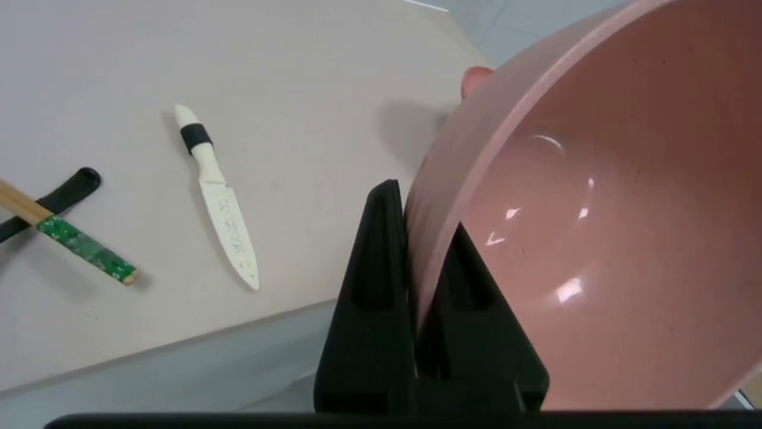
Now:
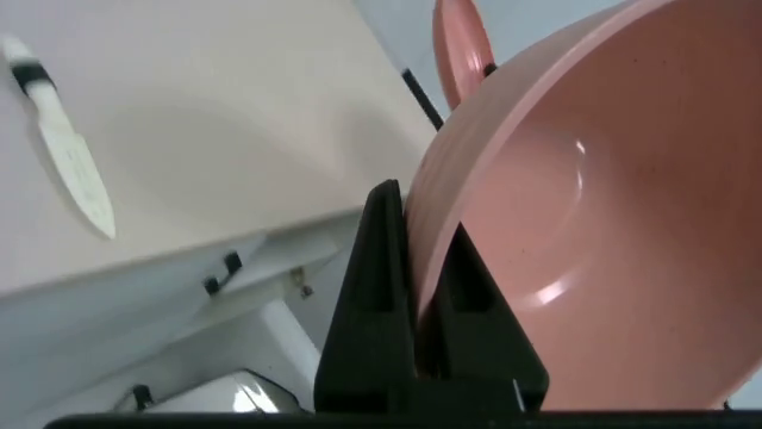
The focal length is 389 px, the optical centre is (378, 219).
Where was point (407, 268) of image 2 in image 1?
on the gripper
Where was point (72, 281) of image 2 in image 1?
[221, 334]
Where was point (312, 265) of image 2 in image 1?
hidden
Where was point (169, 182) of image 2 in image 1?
[306, 231]
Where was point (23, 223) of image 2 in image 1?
[183, 275]
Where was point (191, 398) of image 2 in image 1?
out of view
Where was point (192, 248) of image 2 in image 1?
[328, 299]
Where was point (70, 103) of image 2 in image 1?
[223, 158]
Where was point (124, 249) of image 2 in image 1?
[266, 301]
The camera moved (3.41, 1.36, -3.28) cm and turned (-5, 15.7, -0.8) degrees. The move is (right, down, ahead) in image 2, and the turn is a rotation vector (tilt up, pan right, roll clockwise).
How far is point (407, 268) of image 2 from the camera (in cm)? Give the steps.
In image 1: it moves with the camera, so can't triangulate
Depth by eye ~ 8.8 cm
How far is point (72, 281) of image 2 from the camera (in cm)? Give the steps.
In image 1: (221, 334)
Lens distortion: small
With the camera's turn undone = (221, 334) rotated by (5, -15.7, 0.8) degrees = (82, 311)
Shift in y = 311 - 281 = 30 px
Pixels from centre = 311 - 219 = 92 px
Depth = (focal length * move down - pixels from centre * move ahead) / shift = (389 * 1.36 - 92 * (-3.28)) / 30 = (529.04 - (-301.76)) / 30 = 830.8 / 30 = 27.7 cm
